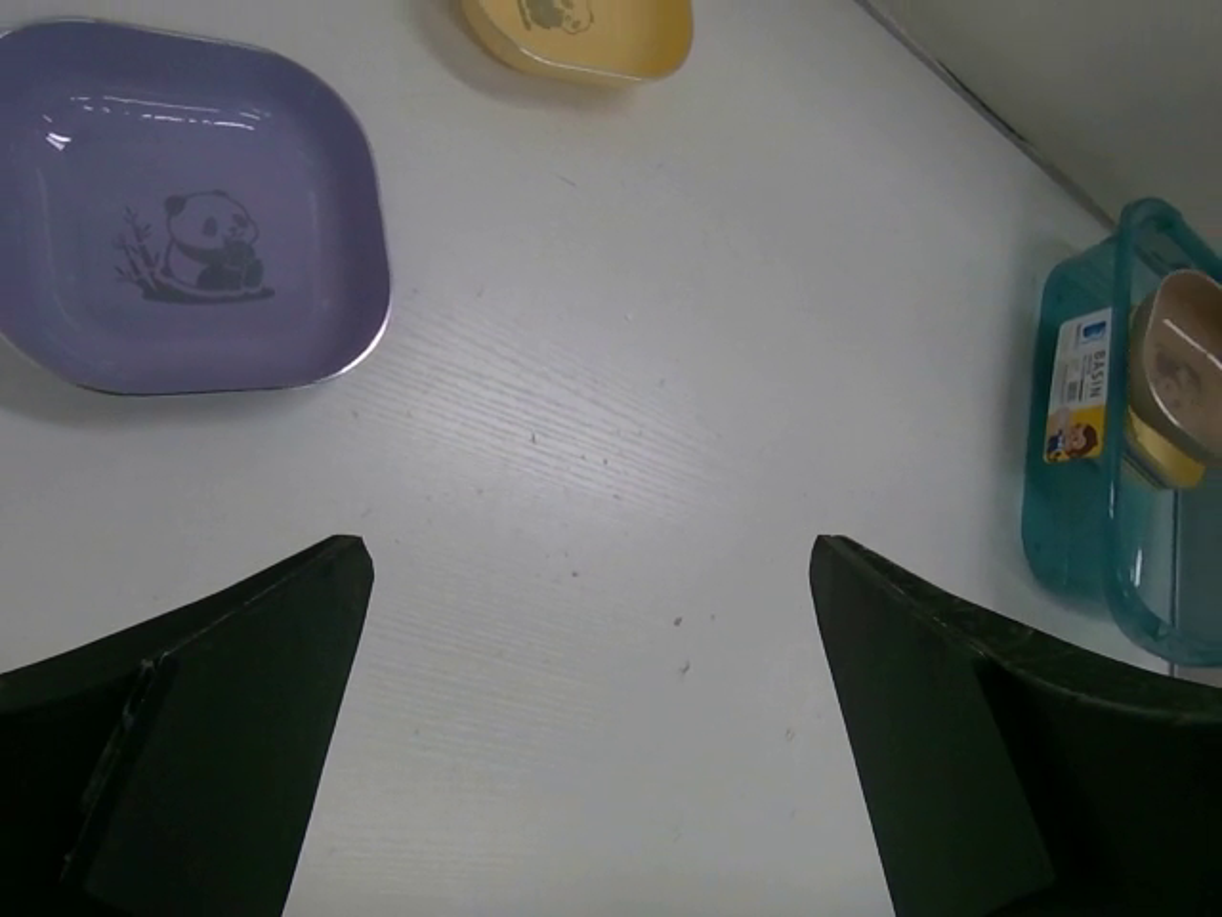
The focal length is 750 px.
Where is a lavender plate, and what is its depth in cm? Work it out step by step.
Location: (193, 239)
Edge pixels: (194, 39), (194, 390)
Apparent size = 390 - 39 = 351 px
True size ≈ 14.0 cm
Distance = focal length · true size / apparent size = 750 · 14.0 / 351 = 29.9 cm
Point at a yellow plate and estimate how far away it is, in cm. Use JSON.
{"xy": [613, 42], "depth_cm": 42.8}
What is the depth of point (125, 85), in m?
0.296
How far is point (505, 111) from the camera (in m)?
0.391
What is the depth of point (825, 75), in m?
0.528
